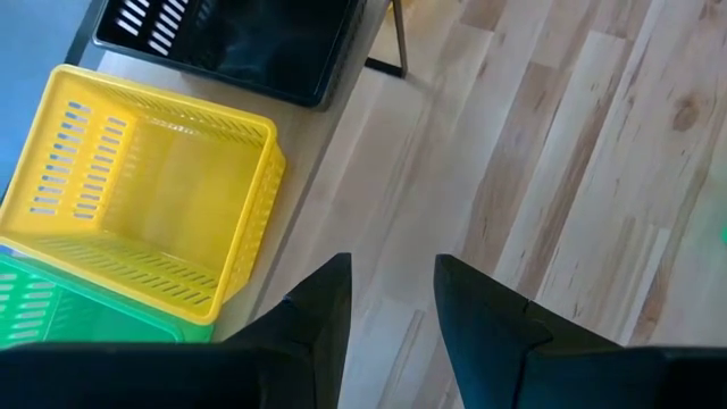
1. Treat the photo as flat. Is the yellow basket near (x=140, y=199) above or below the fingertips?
Above.
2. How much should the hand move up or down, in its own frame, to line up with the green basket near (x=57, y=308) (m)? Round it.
Down 0.11 m.
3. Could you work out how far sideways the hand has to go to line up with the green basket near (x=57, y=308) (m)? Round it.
Left 0.24 m.
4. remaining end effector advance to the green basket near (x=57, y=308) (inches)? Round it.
5 in.
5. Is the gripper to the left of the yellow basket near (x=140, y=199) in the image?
No.
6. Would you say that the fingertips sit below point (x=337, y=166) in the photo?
Yes.
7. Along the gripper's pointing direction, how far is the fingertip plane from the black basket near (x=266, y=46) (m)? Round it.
0.20 m.
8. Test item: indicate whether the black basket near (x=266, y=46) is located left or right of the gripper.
Left.
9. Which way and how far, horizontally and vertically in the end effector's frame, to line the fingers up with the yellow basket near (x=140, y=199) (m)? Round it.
Left 0.18 m, then down 0.03 m.
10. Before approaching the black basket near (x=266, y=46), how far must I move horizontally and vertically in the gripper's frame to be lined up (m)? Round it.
Left 0.09 m, then up 0.08 m.
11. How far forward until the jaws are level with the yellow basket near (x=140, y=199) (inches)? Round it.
6 in.
